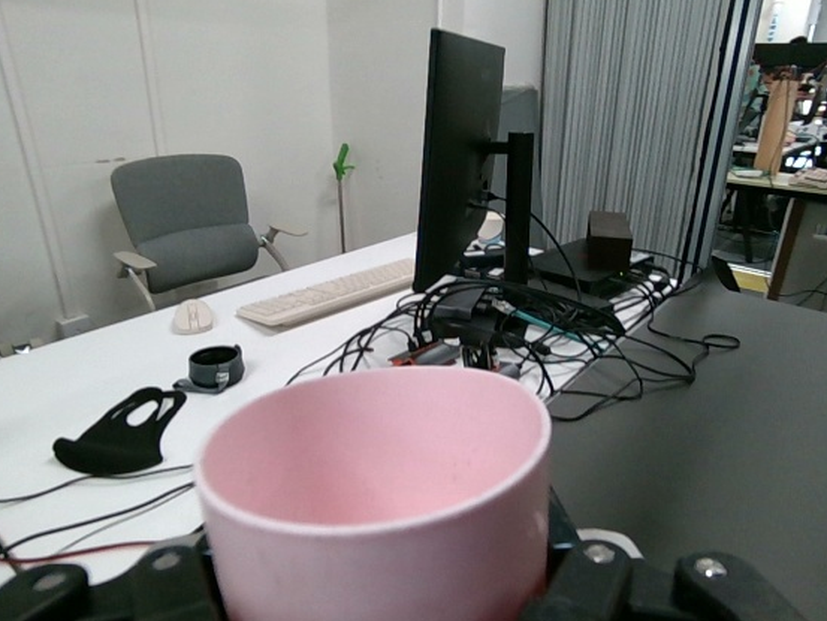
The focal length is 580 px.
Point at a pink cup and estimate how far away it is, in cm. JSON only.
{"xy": [379, 496], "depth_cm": 15.0}
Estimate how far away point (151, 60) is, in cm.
195.3
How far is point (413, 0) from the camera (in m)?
2.170
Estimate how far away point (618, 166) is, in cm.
240.6
